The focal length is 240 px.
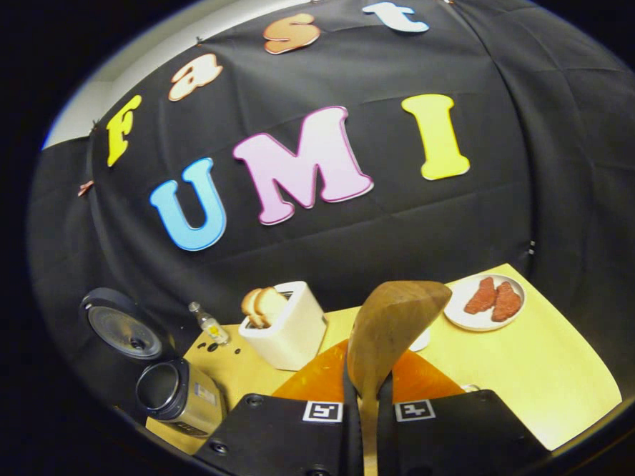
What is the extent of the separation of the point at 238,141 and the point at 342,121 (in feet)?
1.090

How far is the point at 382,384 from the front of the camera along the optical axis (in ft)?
0.258

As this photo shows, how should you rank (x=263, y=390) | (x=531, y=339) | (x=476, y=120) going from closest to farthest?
(x=531, y=339), (x=263, y=390), (x=476, y=120)

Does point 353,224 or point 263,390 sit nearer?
point 263,390

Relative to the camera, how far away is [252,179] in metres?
0.679

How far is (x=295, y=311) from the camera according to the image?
0.493 meters

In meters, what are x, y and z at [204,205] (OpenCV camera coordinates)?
(-0.399, -0.124, 0.721)

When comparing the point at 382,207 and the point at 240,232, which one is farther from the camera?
the point at 240,232

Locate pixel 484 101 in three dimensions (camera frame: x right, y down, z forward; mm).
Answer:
(519, -531, 479)

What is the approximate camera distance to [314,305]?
22.50 inches

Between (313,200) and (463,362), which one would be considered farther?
(313,200)

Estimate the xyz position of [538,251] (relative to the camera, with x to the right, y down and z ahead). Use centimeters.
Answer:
(84.8, 6.4, 58.5)

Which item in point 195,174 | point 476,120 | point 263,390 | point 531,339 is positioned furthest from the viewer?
point 195,174

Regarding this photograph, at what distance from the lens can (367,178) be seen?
0.634m

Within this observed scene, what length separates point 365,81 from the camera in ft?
1.762

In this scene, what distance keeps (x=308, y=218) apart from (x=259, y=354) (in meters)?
0.453

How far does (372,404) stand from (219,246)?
2.590 feet

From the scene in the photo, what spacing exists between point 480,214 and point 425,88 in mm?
512

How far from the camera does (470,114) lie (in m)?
0.510

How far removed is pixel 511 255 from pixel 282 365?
880 millimetres

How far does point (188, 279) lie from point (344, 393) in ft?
2.975

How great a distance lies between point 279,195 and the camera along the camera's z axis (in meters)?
0.687
